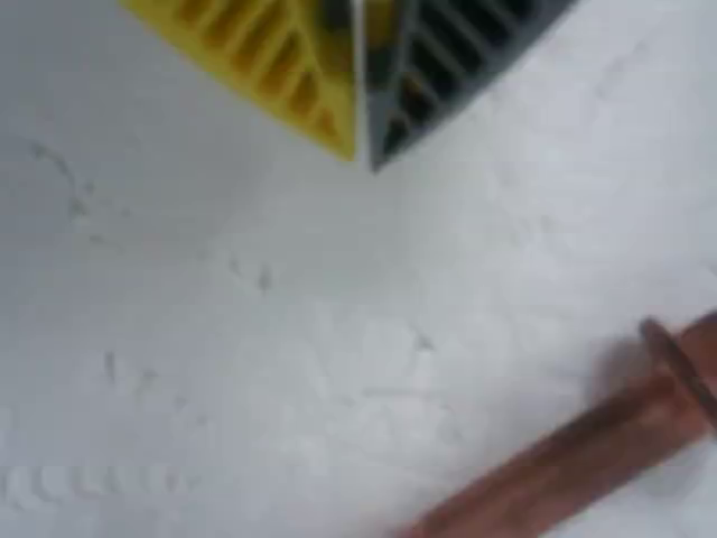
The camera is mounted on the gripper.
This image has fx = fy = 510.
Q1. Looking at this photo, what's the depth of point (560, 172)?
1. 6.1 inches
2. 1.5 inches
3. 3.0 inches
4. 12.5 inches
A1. 1

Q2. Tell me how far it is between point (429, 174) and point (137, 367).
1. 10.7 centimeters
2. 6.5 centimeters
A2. 1

